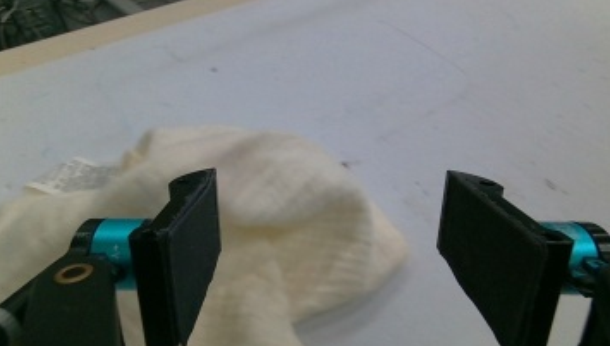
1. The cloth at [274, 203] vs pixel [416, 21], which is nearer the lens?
The cloth at [274, 203].
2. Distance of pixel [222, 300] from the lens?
~17.9 centimetres.
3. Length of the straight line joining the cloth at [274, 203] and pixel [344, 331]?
~8.0 centimetres.
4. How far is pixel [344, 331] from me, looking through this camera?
~19.7 centimetres.
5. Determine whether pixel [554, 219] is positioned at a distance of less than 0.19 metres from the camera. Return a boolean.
False
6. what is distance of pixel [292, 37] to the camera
~37.8 centimetres.
